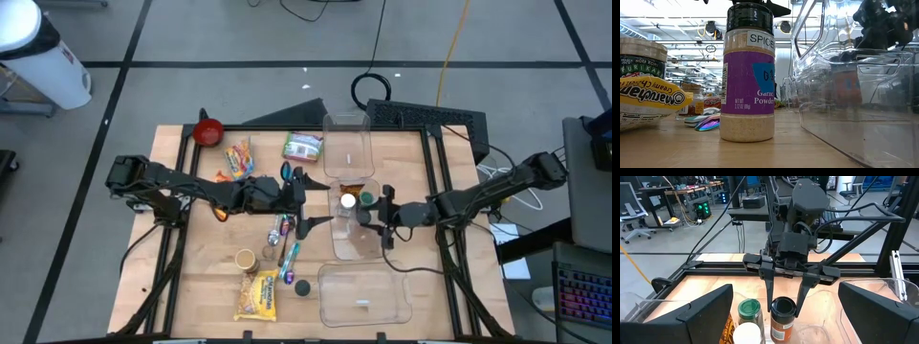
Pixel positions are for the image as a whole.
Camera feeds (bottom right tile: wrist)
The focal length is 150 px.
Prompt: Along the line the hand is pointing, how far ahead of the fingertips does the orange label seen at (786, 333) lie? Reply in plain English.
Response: Around 12.2 cm to go.

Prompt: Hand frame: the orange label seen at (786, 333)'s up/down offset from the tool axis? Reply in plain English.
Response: 16.6 cm down relative to the gripper axis.

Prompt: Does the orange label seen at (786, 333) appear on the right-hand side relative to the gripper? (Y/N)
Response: Y

